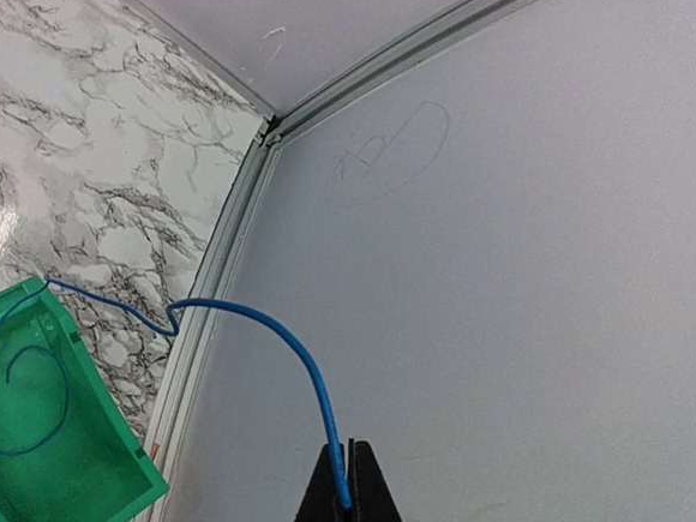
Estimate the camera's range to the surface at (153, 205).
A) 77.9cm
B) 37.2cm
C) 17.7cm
B) 37.2cm

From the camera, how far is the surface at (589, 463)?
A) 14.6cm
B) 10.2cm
A) 14.6cm

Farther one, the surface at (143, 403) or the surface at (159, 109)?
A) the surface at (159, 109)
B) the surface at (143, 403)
A) the surface at (159, 109)

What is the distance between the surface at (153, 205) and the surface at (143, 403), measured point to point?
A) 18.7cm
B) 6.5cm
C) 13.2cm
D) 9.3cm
A) 18.7cm

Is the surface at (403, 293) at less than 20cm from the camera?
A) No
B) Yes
A) No

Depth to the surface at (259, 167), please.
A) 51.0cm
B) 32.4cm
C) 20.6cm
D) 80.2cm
A) 51.0cm

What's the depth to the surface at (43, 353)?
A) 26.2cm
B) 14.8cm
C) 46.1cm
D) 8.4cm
A) 26.2cm

